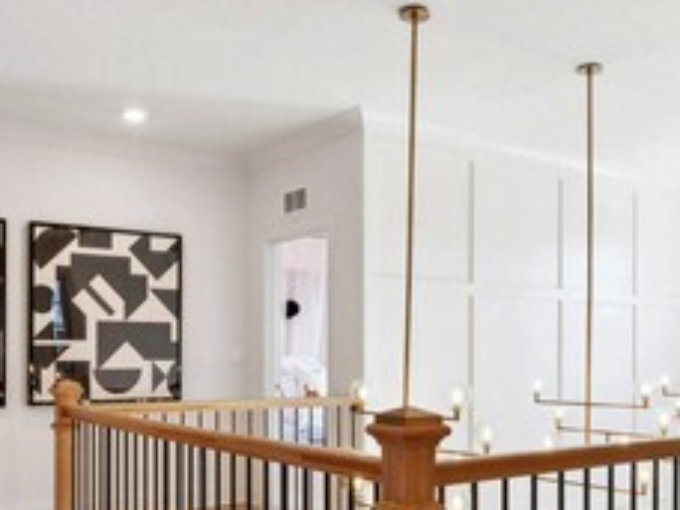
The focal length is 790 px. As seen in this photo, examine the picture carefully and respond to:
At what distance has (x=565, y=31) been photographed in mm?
4022

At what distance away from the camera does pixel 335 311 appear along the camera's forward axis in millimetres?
5253

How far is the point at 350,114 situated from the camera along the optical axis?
5202mm

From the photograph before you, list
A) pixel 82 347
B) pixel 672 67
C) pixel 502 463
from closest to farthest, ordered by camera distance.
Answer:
1. pixel 502 463
2. pixel 672 67
3. pixel 82 347

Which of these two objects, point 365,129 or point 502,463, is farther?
point 365,129

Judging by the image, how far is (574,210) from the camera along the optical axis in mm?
6367

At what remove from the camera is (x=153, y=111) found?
512cm

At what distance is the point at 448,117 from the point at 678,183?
307 centimetres

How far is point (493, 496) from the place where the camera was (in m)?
5.53

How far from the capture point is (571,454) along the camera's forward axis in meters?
2.13

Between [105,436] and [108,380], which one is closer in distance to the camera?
[105,436]

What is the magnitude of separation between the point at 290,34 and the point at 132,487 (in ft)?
7.45

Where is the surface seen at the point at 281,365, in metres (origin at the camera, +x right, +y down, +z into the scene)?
(-0.46, 0.87, 6.06)

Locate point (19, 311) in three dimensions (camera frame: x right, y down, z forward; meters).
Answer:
(-2.12, 0.39, 5.14)

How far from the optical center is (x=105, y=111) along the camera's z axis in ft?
16.7

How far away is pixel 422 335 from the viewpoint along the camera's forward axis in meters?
5.30

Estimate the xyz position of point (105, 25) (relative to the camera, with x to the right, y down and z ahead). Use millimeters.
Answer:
(-1110, -1052, 3866)

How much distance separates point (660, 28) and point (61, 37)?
9.40 feet

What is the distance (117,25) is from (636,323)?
4.88 m

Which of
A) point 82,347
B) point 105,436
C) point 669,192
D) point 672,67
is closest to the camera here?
point 105,436

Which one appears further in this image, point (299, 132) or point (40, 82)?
point (299, 132)

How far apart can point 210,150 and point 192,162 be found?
161 mm

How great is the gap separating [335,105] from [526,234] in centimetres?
185
